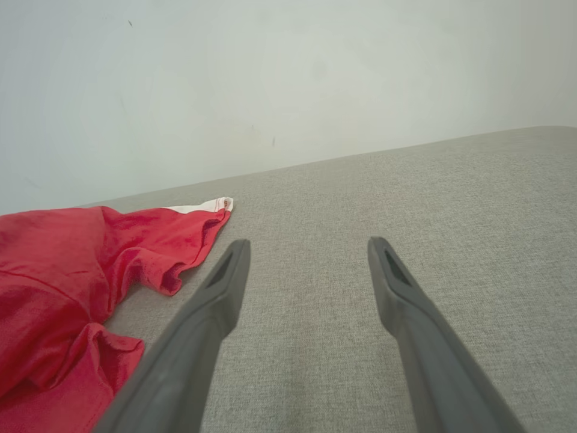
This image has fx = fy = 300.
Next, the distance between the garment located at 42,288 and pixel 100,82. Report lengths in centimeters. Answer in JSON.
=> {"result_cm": 55.7}
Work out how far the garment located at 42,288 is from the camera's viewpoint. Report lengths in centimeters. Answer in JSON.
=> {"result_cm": 19.0}
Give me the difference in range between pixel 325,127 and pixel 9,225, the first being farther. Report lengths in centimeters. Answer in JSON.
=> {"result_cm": 36.9}
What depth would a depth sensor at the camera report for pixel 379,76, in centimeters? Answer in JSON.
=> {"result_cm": 54.0}
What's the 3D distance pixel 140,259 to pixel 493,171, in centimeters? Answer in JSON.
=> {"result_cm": 35.0}
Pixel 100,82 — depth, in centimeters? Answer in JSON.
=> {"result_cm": 61.2}
